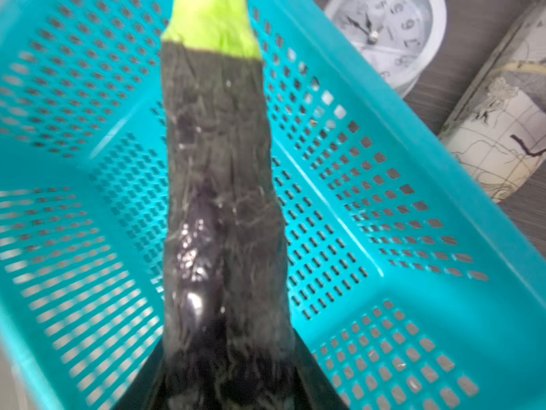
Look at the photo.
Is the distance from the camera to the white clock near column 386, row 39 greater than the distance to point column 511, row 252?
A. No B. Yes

B. Yes

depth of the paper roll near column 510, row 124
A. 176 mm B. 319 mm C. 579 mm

A. 176 mm

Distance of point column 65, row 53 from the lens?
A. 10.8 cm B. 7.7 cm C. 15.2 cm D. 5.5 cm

C. 15.2 cm

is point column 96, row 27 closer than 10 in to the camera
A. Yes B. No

A. Yes

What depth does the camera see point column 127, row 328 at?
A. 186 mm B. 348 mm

A. 186 mm

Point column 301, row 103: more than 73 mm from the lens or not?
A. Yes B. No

A. Yes

